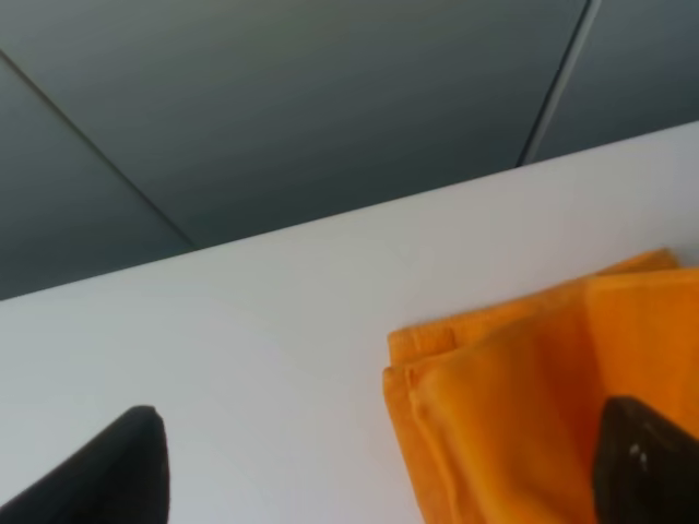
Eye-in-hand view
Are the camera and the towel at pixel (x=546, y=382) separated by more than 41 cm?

no

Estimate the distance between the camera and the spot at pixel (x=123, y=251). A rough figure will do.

70 cm

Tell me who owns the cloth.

I can't tell from the photo who owns it.

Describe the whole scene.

A folded orange cloth lies on a plain white surface, running out of view at the right. Two dark, blurry gripper fingertips show at the bottom left and bottom right. Beyond the edge of the white surface is a grey area crossed by two thin lines.

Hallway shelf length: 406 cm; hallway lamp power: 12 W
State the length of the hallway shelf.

406 cm

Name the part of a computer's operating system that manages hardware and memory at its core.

The kernel

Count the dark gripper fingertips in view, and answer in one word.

Two

